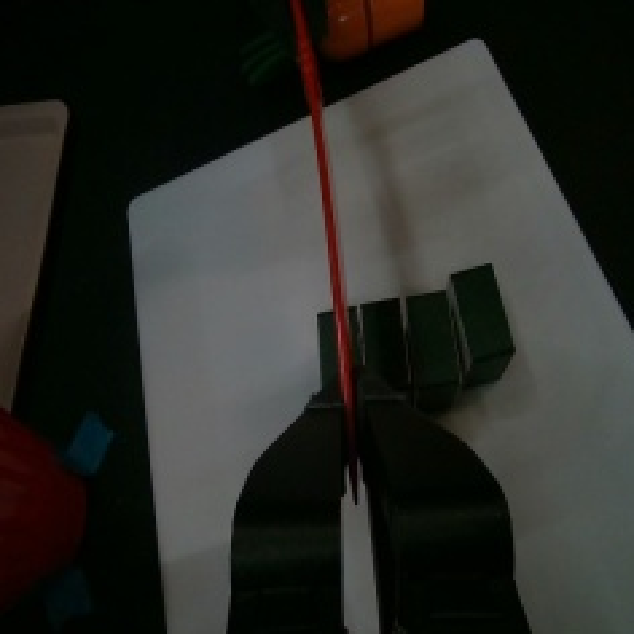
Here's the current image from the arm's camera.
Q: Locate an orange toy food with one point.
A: (385,6)
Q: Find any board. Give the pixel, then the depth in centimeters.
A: (235,275), 25.4 cm
